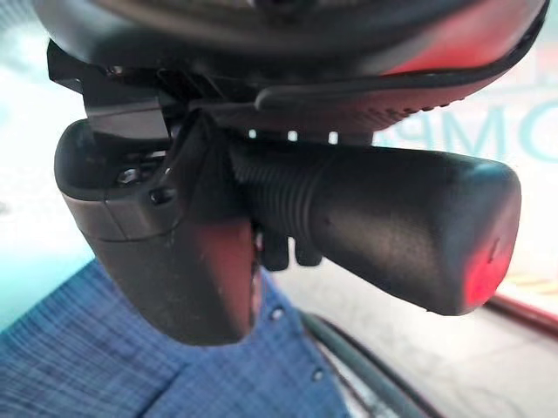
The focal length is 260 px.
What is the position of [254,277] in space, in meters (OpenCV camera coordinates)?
(-0.009, 0.022, 0.096)

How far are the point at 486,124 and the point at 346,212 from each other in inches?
23.43

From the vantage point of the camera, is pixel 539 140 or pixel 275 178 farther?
pixel 539 140

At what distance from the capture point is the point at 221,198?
7.1cm

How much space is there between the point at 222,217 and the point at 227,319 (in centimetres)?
3.2

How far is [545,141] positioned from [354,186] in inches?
22.58

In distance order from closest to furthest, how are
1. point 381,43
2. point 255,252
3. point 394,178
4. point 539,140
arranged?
point 381,43 → point 394,178 → point 255,252 → point 539,140

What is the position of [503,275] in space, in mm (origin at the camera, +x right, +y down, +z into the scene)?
(58, 15, 67)

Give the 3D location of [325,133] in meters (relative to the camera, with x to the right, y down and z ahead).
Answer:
(0.016, -0.028, 0.087)

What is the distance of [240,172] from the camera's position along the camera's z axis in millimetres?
91

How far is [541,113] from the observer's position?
416 millimetres

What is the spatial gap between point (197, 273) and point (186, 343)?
2.9 centimetres

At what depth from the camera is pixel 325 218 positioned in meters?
0.07

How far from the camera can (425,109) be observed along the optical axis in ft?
0.20

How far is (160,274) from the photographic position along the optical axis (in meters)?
0.06

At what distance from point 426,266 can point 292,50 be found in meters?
0.05

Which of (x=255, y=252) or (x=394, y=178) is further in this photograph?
(x=255, y=252)

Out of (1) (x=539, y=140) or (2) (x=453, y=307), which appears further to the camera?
(1) (x=539, y=140)

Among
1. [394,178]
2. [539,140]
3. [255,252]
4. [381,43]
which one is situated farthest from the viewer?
[539,140]

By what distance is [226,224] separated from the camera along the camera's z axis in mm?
73

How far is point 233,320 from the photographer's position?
3.19 inches

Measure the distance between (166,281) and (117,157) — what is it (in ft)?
0.10

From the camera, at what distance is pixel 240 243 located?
81mm
